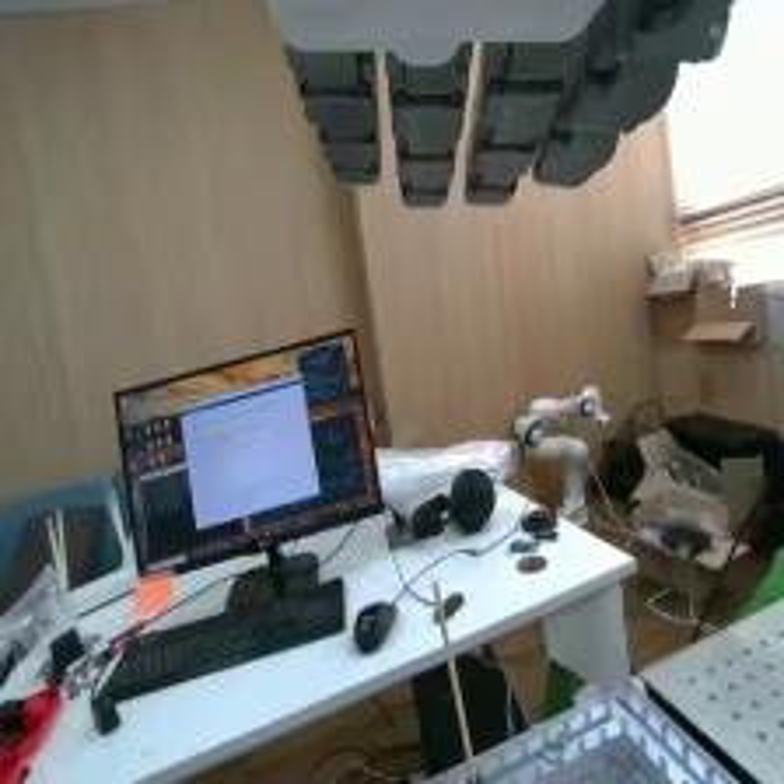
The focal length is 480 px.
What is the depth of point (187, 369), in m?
2.566
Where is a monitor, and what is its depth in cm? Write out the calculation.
Pixel: (271, 449)
Endpoints: (128, 479), (368, 429)
Apparent size = √((368 − 128)² + (479 − 429)²) = 245 px
True size ≈ 52.5 cm
Depth = focal length × true size / apparent size = 480 × 52.5 / 245 = 102.9 cm
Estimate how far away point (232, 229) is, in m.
2.620
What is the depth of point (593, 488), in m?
3.121
